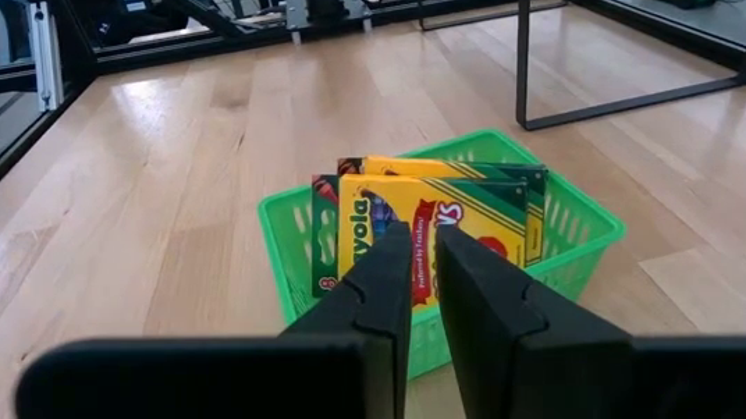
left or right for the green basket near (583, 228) right
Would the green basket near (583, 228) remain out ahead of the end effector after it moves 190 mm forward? no
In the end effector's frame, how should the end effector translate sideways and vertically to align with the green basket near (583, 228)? 86 mm right, 50 mm down
